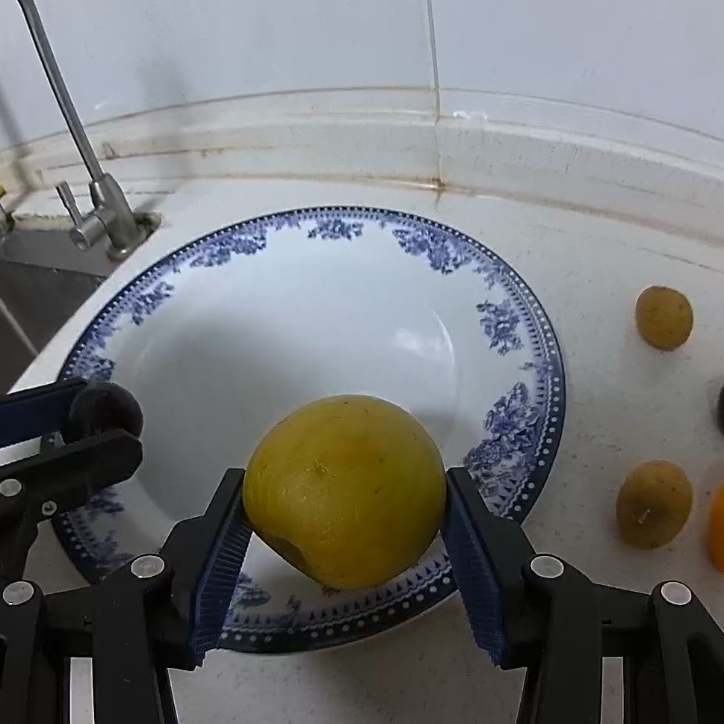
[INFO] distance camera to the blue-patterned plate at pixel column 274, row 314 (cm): 21
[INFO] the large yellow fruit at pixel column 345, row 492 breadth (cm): 5
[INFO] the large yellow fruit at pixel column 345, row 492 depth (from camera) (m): 0.09
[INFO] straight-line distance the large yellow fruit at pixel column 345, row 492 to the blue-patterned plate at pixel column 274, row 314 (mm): 130
